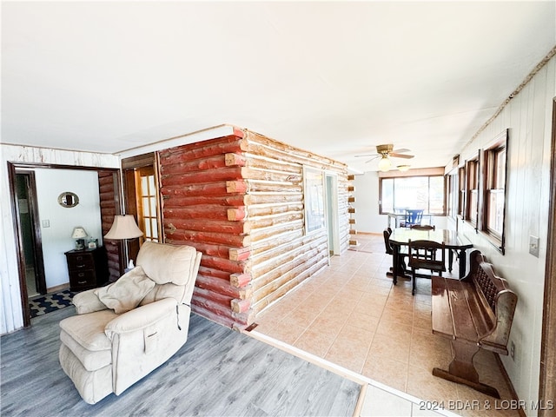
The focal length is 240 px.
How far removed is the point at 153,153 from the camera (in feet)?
11.9

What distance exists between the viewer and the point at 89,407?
1875 millimetres

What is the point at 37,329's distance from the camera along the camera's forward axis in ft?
9.83

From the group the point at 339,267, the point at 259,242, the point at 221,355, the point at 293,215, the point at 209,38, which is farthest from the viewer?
the point at 339,267

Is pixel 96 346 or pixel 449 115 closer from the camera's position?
pixel 96 346

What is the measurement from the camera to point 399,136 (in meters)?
3.46

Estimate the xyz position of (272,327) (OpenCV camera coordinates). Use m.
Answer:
(-0.07, 1.45, 2.88)

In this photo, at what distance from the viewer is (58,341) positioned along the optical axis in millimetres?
2748

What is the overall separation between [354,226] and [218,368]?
6.33m

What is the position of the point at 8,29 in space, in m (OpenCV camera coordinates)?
(-1.24, -0.82, 1.09)

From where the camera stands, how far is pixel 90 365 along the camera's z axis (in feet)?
6.04

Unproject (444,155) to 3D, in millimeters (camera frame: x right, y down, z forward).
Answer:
(3742, -1182, 5344)

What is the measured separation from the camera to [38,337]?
283 centimetres

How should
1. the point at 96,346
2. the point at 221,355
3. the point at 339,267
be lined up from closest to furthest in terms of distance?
the point at 96,346
the point at 221,355
the point at 339,267

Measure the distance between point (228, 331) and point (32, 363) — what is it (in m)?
1.93

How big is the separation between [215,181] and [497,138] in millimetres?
3089

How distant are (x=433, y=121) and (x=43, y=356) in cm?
496

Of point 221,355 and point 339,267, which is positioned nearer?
point 221,355

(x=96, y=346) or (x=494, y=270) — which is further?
(x=494, y=270)

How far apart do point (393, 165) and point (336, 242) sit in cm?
297

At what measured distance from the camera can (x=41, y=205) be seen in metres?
4.13

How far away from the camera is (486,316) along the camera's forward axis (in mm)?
2084

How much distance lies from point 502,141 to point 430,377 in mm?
2283
